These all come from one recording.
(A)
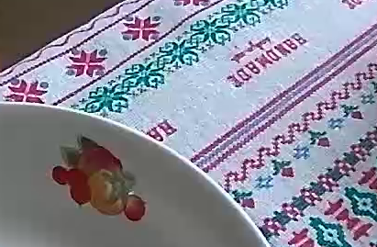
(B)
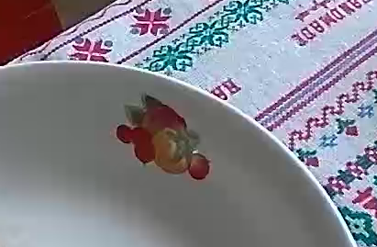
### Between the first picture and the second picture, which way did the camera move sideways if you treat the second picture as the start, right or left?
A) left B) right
B) right

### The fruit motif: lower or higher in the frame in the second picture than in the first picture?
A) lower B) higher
B) higher

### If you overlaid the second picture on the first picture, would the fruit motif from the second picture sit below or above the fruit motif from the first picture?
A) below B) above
B) above

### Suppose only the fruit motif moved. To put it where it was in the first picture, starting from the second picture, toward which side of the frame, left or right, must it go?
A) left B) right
A) left

